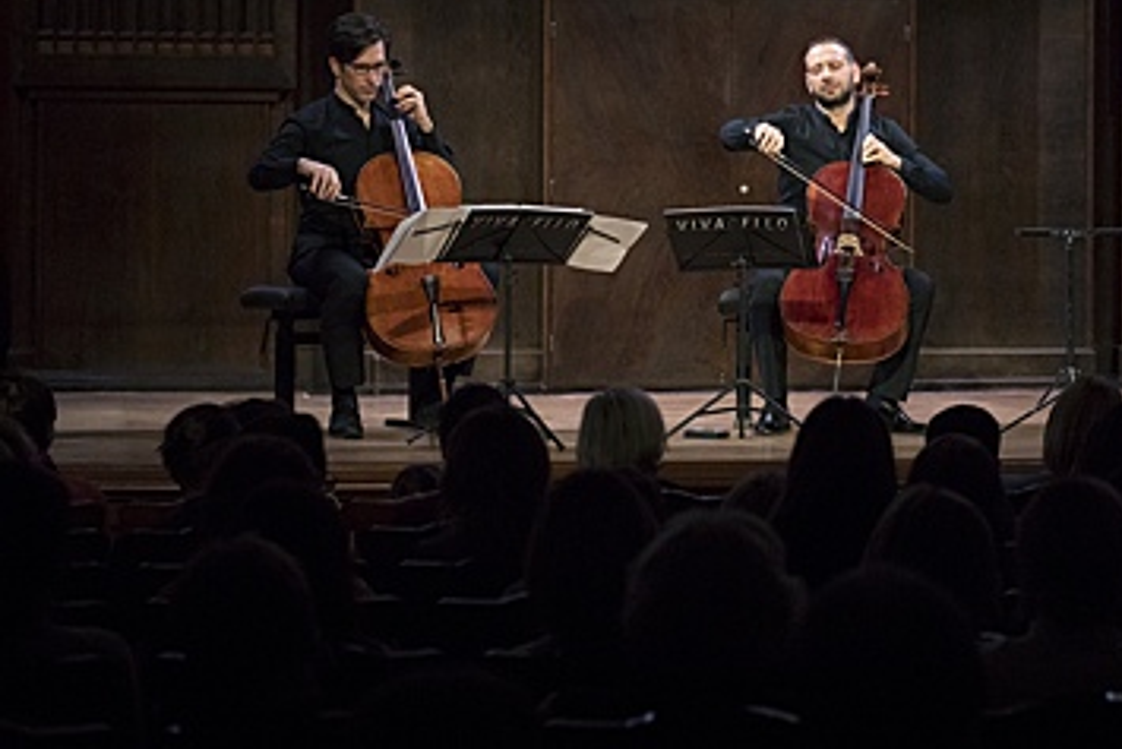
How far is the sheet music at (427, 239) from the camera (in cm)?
1420.7
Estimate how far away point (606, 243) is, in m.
14.799
